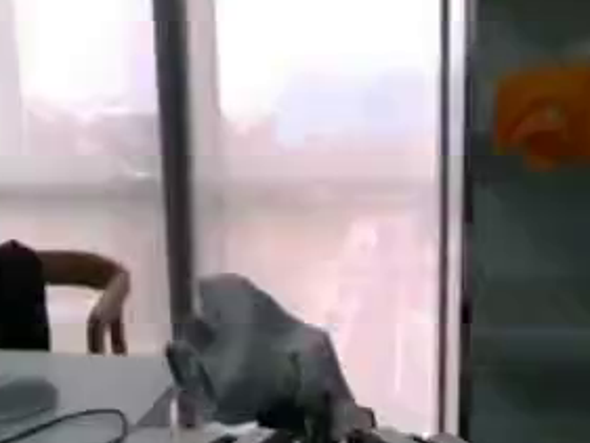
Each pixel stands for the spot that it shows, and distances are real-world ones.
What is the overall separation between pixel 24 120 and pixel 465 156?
53.70 inches

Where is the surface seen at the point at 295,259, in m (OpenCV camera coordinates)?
(-0.002, 0.099, 1.794)

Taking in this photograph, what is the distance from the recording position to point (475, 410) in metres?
1.514

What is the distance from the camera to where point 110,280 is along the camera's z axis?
1710 mm

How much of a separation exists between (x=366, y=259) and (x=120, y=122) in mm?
755

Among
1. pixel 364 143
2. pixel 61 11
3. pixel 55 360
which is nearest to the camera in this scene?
pixel 55 360

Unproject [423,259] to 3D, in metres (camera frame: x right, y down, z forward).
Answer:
(0.311, 0.094, 1.702)

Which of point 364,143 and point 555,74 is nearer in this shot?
point 555,74

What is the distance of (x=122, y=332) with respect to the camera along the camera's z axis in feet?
5.164

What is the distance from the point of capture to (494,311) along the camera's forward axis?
1.255 metres

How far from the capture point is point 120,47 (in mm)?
1841

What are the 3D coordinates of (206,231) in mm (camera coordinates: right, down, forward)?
(-237, 30, 1849)

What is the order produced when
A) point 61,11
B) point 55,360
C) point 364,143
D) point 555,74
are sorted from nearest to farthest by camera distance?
point 55,360 < point 555,74 < point 364,143 < point 61,11

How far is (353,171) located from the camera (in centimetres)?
172.3

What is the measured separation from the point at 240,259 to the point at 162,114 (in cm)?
43.1

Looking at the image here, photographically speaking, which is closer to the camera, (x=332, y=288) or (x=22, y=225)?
(x=332, y=288)

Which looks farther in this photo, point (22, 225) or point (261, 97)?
point (22, 225)

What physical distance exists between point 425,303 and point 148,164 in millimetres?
817

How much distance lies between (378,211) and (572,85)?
709mm

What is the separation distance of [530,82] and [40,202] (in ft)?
4.583

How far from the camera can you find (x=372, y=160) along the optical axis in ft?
5.599

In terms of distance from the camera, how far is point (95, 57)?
1858 millimetres

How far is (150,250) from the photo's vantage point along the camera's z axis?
6.263ft
